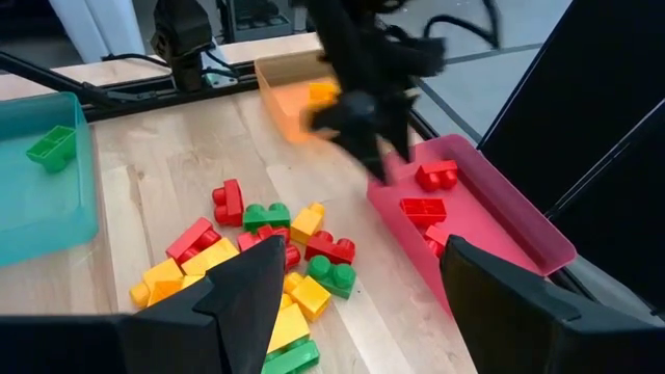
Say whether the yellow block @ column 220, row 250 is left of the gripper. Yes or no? yes
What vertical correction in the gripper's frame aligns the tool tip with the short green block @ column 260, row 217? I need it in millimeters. 140 millimeters down
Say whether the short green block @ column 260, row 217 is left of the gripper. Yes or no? yes
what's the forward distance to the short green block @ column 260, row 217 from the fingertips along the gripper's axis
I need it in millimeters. 317 millimeters
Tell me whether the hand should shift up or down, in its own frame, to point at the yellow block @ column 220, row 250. down
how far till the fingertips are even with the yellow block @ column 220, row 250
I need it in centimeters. 26.8 centimeters
